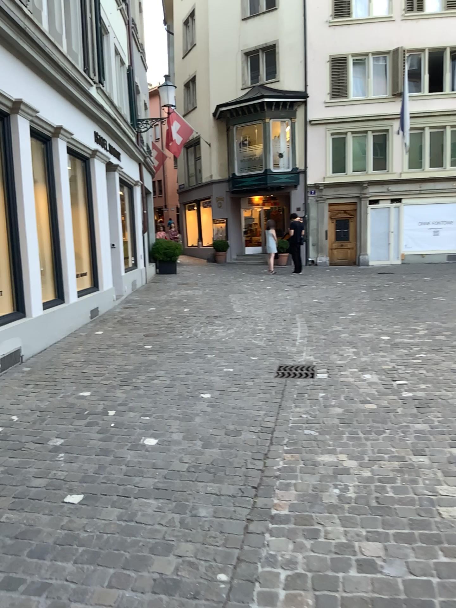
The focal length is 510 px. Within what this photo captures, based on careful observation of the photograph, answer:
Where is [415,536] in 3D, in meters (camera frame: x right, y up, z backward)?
(0.79, -1.01, -2.13)

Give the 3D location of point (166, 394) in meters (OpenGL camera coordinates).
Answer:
(-0.49, -0.78, -4.08)

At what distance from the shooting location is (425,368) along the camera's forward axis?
4.47 meters

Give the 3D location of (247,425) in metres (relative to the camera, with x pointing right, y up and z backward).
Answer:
(0.14, -0.87, -3.45)

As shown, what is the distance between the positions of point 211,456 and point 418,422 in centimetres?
139

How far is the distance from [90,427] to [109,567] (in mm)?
1478

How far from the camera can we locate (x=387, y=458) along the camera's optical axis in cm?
285

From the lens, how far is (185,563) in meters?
2.03

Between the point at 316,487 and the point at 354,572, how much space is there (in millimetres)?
674

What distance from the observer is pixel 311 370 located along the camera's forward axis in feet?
15.2

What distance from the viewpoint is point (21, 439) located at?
10.6 feet

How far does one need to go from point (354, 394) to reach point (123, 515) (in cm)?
221

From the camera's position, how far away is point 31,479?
2.71 meters

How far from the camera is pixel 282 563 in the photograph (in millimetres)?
2018

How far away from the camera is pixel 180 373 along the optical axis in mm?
4672

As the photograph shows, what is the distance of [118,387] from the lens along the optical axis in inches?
168

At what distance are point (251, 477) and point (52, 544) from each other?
3.43 feet
